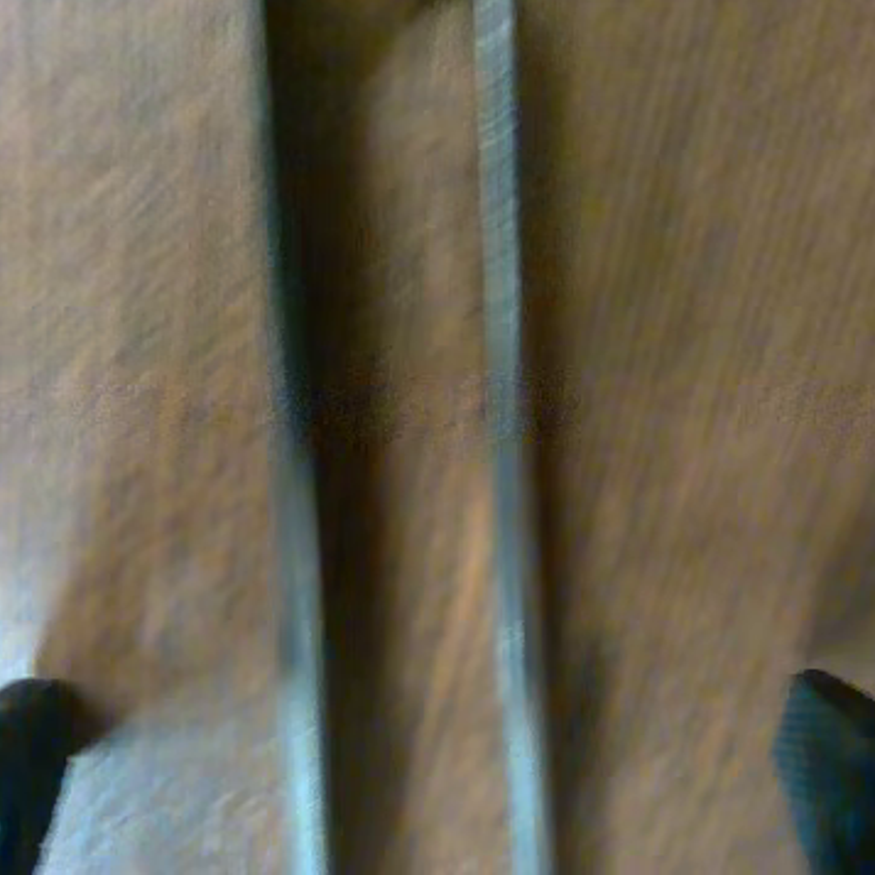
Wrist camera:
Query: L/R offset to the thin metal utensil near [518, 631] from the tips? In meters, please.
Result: Right by 0.013 m.
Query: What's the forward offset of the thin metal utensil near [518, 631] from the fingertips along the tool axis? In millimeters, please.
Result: 9 mm.
